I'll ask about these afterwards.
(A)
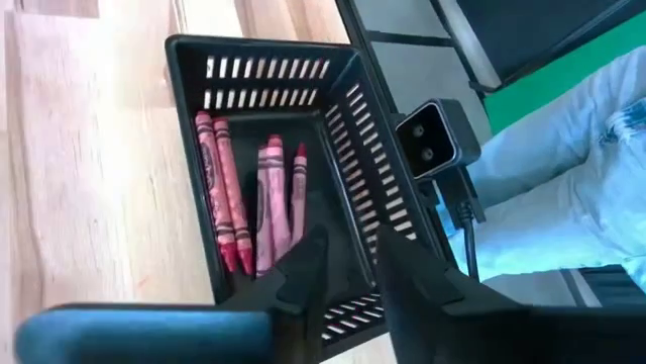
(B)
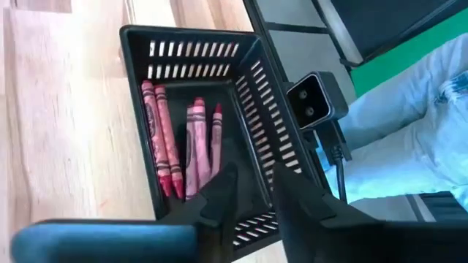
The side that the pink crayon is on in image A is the left.
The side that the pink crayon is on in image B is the left.
